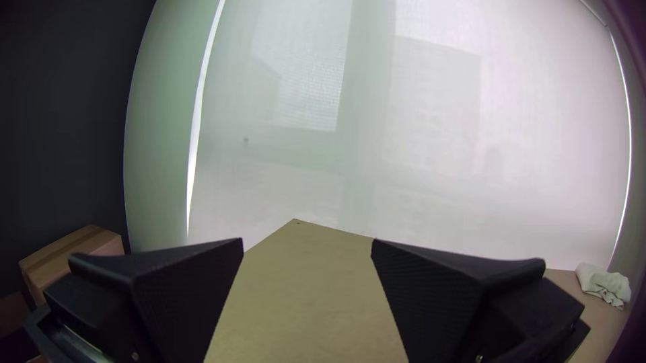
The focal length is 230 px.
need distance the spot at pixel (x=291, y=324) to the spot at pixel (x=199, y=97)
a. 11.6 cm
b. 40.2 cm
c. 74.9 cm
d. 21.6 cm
c

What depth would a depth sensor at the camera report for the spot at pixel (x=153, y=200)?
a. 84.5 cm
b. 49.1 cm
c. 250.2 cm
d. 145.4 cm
a

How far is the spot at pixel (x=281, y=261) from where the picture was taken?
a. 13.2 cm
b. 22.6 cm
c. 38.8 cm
c

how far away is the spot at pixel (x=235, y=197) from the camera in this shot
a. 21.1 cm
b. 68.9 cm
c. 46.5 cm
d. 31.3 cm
b

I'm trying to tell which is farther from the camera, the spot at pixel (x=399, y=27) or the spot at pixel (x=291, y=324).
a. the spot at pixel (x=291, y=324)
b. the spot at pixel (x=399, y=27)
b

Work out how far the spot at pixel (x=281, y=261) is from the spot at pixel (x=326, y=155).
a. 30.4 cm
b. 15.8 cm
a

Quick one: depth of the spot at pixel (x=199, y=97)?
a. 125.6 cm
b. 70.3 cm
b

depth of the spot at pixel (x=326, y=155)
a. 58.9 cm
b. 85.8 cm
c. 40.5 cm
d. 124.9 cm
a

